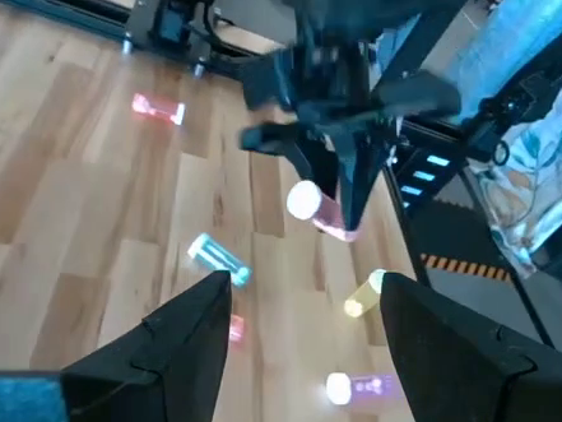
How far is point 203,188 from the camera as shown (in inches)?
19.11

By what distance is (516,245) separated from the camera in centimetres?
226.0

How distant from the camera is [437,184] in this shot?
85.8cm

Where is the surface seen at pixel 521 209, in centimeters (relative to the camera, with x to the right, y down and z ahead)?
(132.3, -0.7, 227.0)

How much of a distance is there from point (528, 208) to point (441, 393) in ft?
8.26

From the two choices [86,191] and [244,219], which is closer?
[86,191]

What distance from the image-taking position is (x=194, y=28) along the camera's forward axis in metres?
0.61

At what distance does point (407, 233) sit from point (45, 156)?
0.46 m

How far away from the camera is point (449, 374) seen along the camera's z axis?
7.4cm

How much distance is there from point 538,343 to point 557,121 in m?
2.58

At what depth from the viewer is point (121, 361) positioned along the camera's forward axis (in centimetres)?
6.0

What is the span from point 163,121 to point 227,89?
0.474 ft

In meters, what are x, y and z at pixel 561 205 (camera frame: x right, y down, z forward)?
(1.405, -0.025, 2.070)

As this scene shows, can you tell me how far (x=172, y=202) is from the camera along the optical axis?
45.4 centimetres

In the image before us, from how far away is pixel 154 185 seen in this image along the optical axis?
0.46 metres

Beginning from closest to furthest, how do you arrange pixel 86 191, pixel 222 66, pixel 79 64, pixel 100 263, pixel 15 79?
1. pixel 100 263
2. pixel 86 191
3. pixel 15 79
4. pixel 79 64
5. pixel 222 66

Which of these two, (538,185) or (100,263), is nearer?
(100,263)

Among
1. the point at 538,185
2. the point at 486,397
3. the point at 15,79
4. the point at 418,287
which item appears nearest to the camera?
the point at 486,397

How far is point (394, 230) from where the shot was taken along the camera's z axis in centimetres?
58.2

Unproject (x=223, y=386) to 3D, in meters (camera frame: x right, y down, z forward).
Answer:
(-0.049, 0.151, 0.349)

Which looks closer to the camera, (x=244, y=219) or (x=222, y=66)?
(x=244, y=219)

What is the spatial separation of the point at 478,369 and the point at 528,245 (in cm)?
249.2

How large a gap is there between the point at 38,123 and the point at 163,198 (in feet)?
0.53
